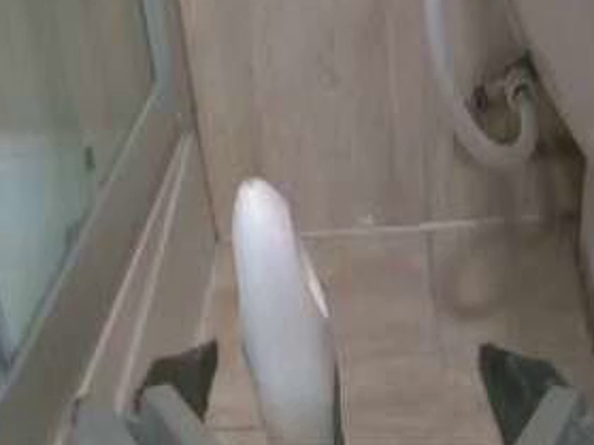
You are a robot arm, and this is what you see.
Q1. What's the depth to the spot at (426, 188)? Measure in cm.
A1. The camera is 81.1 cm from the spot at (426, 188).

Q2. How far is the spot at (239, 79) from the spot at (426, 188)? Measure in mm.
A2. approx 238 mm

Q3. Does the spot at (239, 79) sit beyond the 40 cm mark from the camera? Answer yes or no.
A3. Yes.

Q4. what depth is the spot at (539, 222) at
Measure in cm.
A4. Looks like 81.7 cm.

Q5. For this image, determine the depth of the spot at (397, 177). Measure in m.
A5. It's about 0.808 m away.

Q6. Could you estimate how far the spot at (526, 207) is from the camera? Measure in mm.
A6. 800 mm, roughly.

